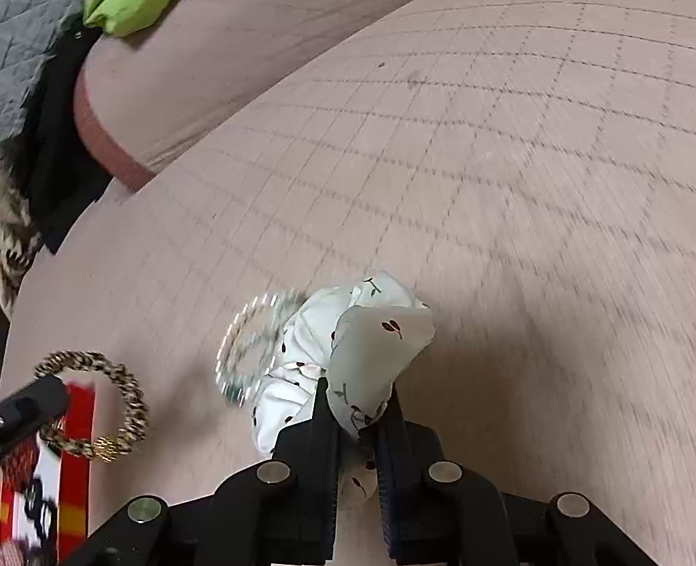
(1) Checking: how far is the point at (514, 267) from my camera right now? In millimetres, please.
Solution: 179 mm
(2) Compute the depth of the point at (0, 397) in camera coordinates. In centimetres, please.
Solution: 66.2 cm
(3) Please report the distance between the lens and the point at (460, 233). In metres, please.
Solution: 0.204 m
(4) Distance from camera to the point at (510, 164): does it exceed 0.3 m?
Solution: no
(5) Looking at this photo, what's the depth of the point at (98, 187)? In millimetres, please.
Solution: 650 mm
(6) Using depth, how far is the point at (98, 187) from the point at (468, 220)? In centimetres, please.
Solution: 69.6 cm
